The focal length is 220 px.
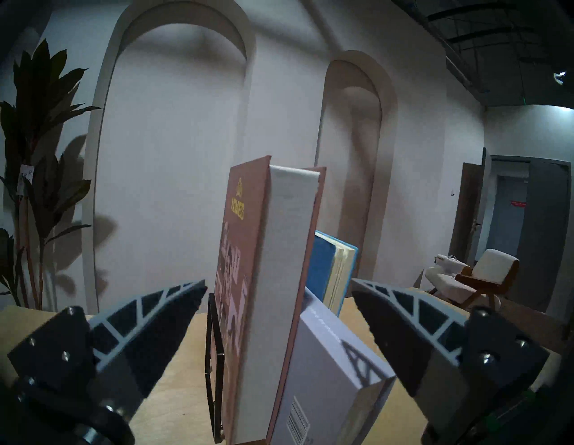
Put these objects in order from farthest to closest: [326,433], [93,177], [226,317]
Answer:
1. [93,177]
2. [226,317]
3. [326,433]

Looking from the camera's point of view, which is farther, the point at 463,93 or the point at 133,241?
the point at 463,93

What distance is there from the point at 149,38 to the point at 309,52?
100.7 cm

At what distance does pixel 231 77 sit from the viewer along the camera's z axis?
51.31 inches

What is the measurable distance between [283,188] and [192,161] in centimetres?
131.9

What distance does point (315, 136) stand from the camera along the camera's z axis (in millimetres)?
1423

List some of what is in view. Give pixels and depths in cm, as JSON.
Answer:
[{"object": "thick brown book", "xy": [245, 294], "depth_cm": 14.9}, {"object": "lavender-grey book", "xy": [329, 367], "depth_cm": 11.9}]

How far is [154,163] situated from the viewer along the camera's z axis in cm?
120.7

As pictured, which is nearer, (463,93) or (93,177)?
(93,177)

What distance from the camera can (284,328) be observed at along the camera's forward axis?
157mm

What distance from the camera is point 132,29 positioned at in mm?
994

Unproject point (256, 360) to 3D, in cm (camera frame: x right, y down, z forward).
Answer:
(-1.9, 10.5, 15.6)

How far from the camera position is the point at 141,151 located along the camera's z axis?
116.4 cm

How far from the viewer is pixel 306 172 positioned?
0.14 metres

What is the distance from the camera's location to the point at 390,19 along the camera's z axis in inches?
62.12

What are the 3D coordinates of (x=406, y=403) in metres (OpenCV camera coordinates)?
(0.191, 0.279, 0.273)

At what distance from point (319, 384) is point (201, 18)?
180.8cm

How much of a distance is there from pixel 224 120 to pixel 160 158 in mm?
457
